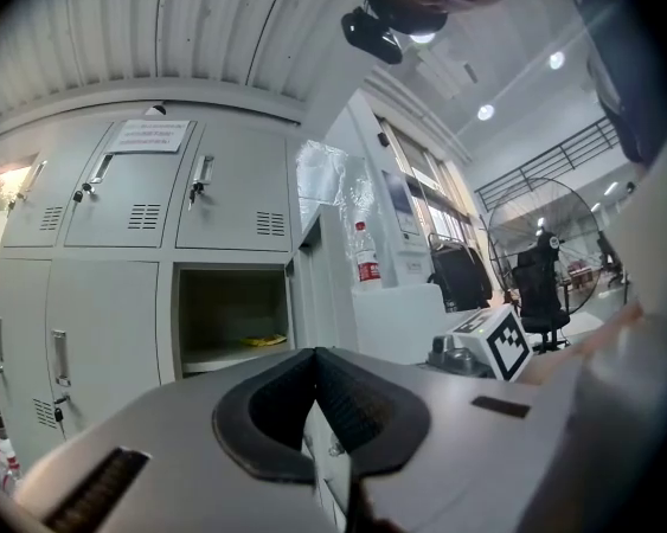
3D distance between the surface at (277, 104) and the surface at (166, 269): 57in
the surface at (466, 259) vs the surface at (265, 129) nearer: The surface at (265, 129)
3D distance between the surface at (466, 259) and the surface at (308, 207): 68in
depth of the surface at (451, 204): 139in
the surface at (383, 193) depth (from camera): 60in
